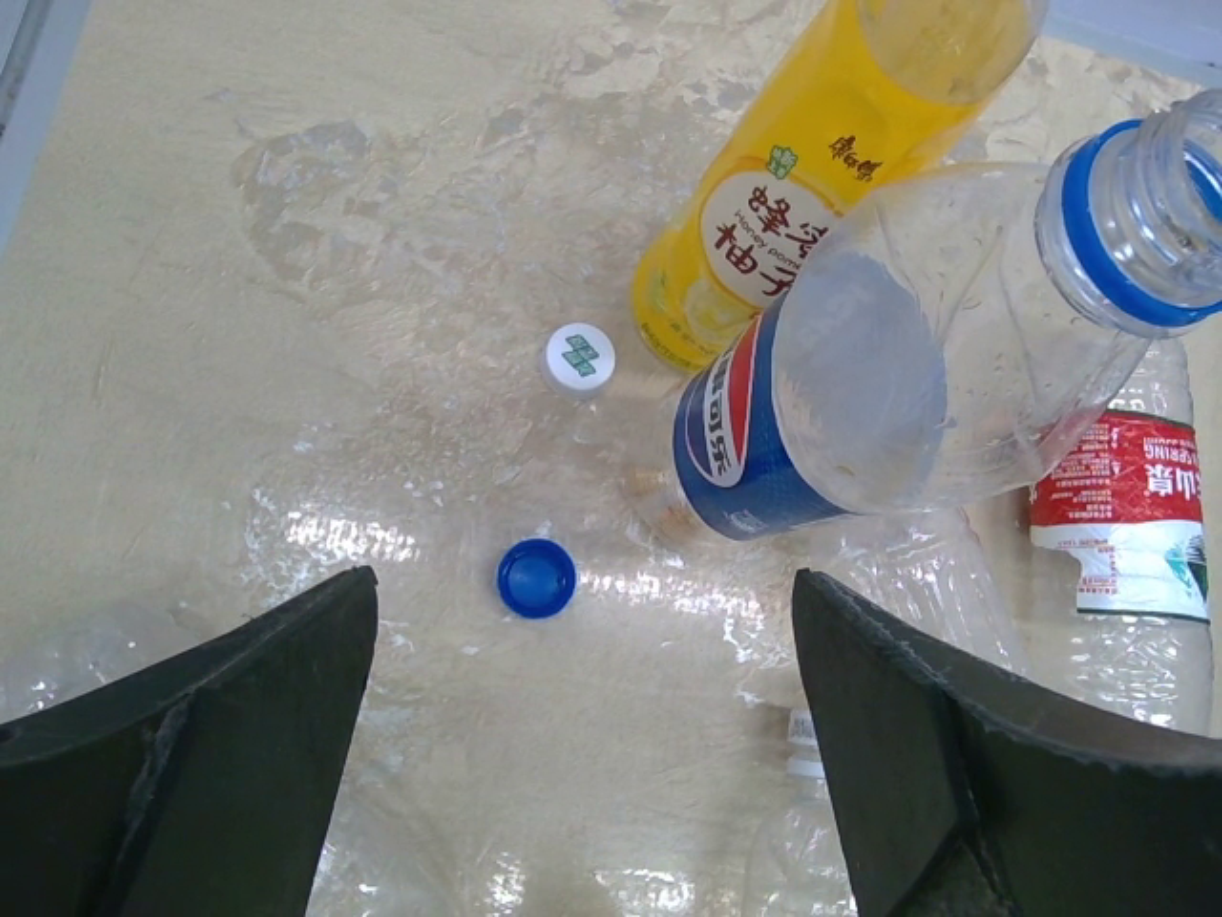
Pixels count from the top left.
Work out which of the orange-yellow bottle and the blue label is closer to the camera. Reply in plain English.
The closer one is the orange-yellow bottle.
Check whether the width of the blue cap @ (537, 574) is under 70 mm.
Yes.
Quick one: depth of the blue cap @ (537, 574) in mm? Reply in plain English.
Around 292 mm.
